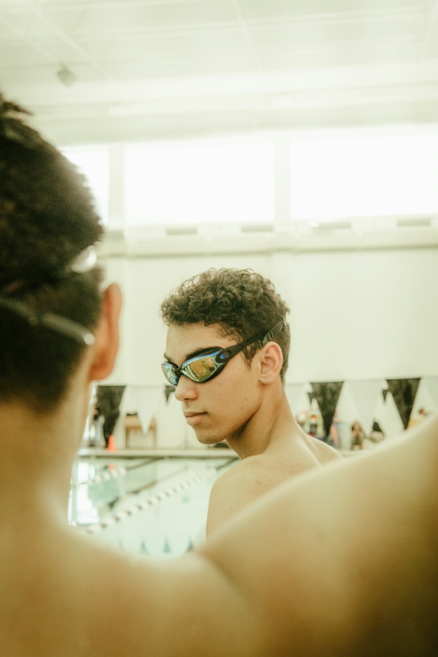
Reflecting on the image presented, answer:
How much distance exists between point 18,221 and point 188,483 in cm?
810

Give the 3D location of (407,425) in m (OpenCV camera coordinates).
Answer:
(2.12, 1.09, 6.75)

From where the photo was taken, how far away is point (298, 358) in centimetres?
1111

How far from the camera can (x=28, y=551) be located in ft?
1.61

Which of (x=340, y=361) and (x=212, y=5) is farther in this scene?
(x=340, y=361)

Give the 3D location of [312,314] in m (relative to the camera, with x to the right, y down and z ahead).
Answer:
(1.75, -0.27, 11.21)

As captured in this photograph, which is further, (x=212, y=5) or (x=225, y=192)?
(x=225, y=192)

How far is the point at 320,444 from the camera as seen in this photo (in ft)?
6.01

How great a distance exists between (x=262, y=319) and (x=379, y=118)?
9.88 metres

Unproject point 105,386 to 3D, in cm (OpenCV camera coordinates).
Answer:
(-138, 71, 731)

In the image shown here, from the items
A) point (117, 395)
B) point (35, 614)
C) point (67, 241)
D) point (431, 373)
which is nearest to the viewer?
point (35, 614)

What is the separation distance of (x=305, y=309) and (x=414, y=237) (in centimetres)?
235

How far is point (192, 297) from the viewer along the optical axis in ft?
5.83

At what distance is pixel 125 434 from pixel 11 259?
11247 mm

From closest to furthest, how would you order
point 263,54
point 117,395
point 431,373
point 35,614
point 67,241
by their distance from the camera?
point 35,614 < point 67,241 < point 117,395 < point 263,54 < point 431,373

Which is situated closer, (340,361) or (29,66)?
(29,66)

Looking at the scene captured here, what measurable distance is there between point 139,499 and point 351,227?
631cm

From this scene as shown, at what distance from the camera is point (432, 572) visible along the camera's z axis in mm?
464

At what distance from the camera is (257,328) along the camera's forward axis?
1.82 m

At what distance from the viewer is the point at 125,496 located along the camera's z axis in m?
7.76

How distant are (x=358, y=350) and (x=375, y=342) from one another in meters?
0.34

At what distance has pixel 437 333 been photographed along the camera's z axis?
35.7ft

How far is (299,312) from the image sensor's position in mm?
11234
